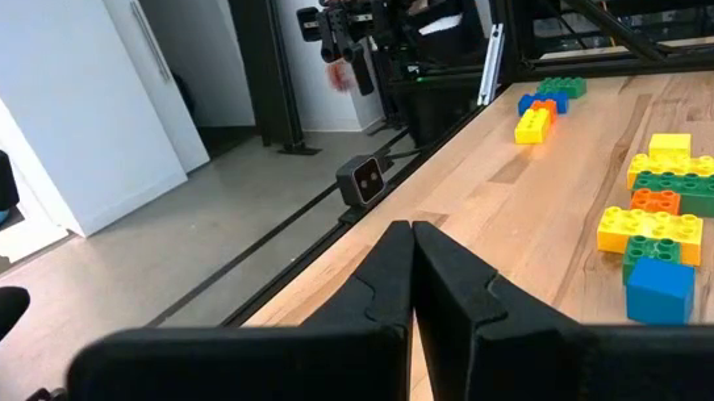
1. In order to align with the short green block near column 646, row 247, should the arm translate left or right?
right
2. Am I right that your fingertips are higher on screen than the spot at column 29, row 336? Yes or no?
Yes
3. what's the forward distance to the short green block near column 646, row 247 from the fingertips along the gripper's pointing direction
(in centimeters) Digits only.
16
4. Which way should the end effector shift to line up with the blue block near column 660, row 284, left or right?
right
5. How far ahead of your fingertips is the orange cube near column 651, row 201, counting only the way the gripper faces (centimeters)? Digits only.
21
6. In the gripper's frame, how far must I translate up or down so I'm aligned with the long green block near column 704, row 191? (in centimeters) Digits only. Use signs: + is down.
8
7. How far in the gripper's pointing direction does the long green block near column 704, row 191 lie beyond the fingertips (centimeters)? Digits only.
21
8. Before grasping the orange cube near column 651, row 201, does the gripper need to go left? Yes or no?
No
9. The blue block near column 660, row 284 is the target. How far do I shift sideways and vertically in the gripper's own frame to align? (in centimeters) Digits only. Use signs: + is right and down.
(16, 10)
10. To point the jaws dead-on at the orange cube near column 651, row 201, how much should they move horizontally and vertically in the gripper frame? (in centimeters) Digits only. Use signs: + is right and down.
(21, 9)
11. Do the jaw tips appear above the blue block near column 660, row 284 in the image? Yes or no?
Yes
